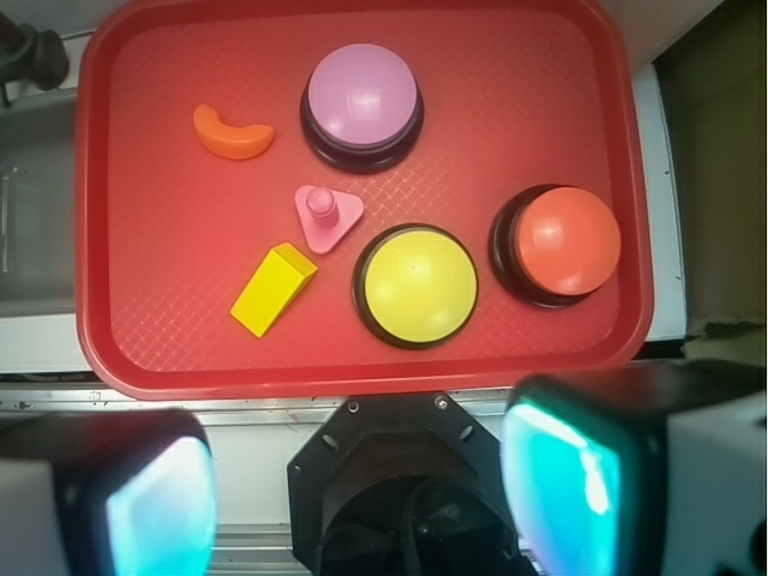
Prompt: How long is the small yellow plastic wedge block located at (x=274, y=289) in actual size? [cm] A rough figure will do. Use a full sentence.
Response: The span of the small yellow plastic wedge block located at (x=274, y=289) along its longest direction is 6 centimetres.

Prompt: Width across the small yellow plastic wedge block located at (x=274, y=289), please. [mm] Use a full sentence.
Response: The real-world width of the small yellow plastic wedge block located at (x=274, y=289) is close to 31 millimetres.

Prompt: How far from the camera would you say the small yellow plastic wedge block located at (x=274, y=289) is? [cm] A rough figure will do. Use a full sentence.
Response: The small yellow plastic wedge block located at (x=274, y=289) is at a depth of 26 centimetres.

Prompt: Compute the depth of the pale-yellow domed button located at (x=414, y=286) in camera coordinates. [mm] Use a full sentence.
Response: The pale-yellow domed button located at (x=414, y=286) is at a depth of 244 millimetres.

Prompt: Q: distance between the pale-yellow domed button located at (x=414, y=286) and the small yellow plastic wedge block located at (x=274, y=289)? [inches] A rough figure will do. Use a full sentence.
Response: Measured in 3D, the distance from the pale-yellow domed button located at (x=414, y=286) to the small yellow plastic wedge block located at (x=274, y=289) is 4 inches.

